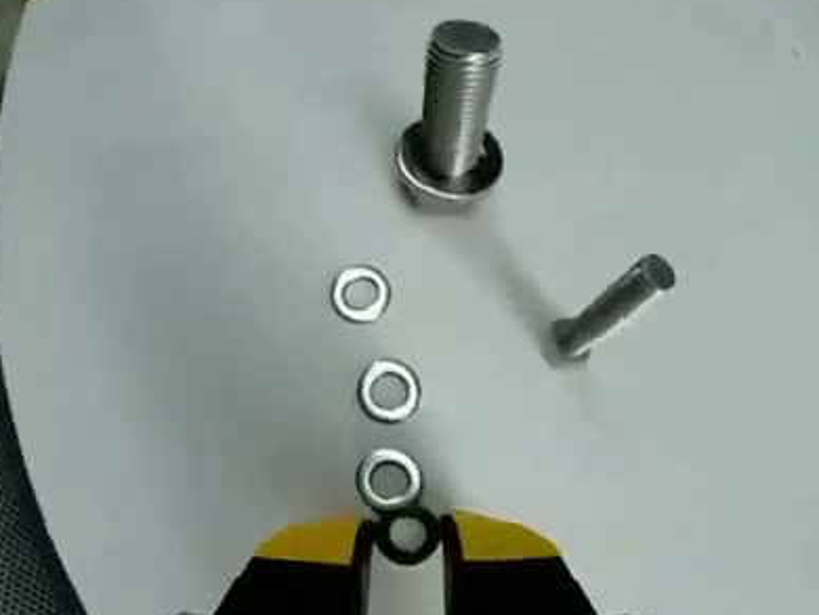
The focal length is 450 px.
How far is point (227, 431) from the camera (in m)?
0.132
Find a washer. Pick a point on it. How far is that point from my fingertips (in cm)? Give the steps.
Where the fingertips would meet: at (424, 505), depth ≈ 12.8 cm
Washer: at (385, 368), depth ≈ 13.8 cm
Forward = object depth - fingertip depth = 13.8 - 12.8 = 1.0 cm
Right of the fingertips ≈ -1.2 cm
Down from the fingertips ≈ -4.2 cm
Straight-line distance = sqrt(forward^2 + right^2 + down^2) = sqrt(1.0^2 + (-1.2)^2 + (-4.2)^2) = 4.5 cm
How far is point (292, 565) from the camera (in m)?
0.081
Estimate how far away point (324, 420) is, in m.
0.133
